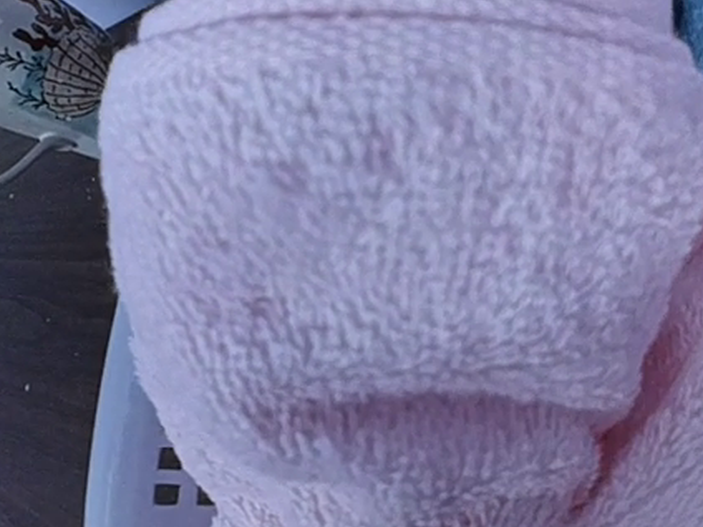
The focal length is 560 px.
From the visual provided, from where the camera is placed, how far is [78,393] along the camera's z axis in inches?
12.34

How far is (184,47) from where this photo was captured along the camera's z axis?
0.188 ft

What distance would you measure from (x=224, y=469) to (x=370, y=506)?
0.022 meters

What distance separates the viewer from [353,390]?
61mm

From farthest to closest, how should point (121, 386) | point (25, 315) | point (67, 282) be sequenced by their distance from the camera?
point (25, 315) > point (67, 282) > point (121, 386)

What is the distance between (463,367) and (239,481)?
0.116 feet

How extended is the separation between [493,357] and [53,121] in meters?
0.323

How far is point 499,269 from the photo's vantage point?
5.6 centimetres

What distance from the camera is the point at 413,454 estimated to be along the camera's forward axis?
60 millimetres

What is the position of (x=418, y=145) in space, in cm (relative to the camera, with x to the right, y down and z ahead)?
(0.6, -1.2, 5.4)

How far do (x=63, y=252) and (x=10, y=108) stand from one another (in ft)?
0.374

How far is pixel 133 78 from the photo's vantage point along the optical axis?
2.35 inches

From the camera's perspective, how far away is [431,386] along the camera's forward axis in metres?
0.061

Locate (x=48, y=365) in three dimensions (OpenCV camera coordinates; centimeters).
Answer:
(-20.5, 6.4, 33.8)

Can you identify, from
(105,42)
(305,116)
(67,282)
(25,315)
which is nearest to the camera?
(305,116)

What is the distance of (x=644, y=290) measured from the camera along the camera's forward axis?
0.056 meters

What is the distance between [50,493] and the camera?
314mm

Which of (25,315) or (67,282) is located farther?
(25,315)

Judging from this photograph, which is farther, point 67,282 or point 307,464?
point 67,282

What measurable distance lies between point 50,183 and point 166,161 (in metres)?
0.398

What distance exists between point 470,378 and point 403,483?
0.014 meters

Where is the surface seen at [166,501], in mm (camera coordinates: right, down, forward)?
(-50, 61, 133)

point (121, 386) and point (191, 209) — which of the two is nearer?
point (191, 209)
